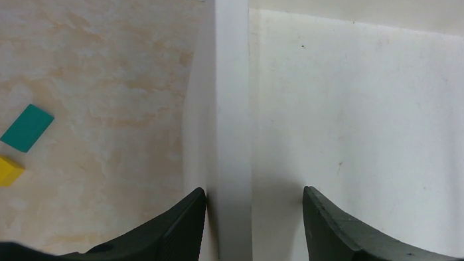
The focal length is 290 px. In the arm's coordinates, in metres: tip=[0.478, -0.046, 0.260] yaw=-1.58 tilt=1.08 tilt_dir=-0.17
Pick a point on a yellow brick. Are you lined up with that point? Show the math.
Yellow brick: pixel (0, 170)
Where the gripper would land, going straight down: (254, 194)
Error right in the picture ≈ -0.213 m
Error up in the picture ≈ 0.032 m
Picture right, in the arm's axes = (cos(yaw), sin(yaw)) = (cos(-1.58), sin(-1.58)) = (-0.009, -1.000)
Picture up, in the arm's axes = (-sin(yaw), cos(yaw)) = (1.000, -0.009)
Move = error right · picture right + error up · picture up = -0.213 · (-0.009, -1.000) + 0.032 · (1.000, -0.009) = (0.034, 0.213) m
New position = tip + move = (0.478, -0.046) + (0.034, 0.213) = (0.512, 0.167) m
Length of the move = √(0.034² + 0.213²) = 0.216 m
Lined up (within 0.02 m)? 0.216 ≥ 0.02, so no
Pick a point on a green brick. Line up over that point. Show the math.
Green brick: pixel (33, 121)
Where the gripper would land, going straight down: (254, 194)
Error right in the picture ≈ -0.195 m
Error up in the picture ≈ 0.089 m
Picture right, in the arm's axes = (cos(yaw), sin(yaw)) = (cos(-1.58), sin(-1.58)) = (-0.009, -1.000)
Picture up, in the arm's axes = (-sin(yaw), cos(yaw)) = (1.000, -0.009)
Move = error right · picture right + error up · picture up = -0.195 · (-0.009, -1.000) + 0.089 · (1.000, -0.009) = (0.091, 0.194) m
New position = tip + move = (0.478, -0.046) + (0.091, 0.194) = (0.569, 0.148) m
Length of the move = √(0.091² + 0.194²) = 0.214 m
Already lined up (within 0.02 m)? 0.214 ≥ 0.02, so no
